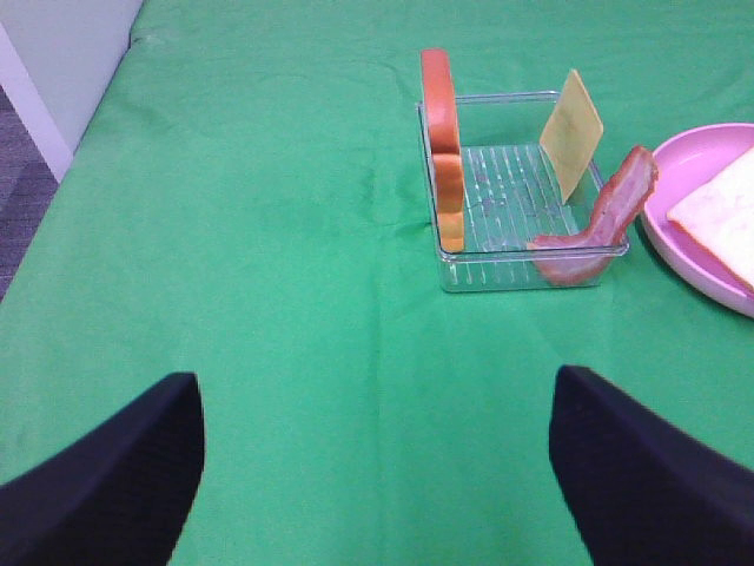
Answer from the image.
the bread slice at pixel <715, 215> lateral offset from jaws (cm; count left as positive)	-26.6
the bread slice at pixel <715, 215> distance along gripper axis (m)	0.326
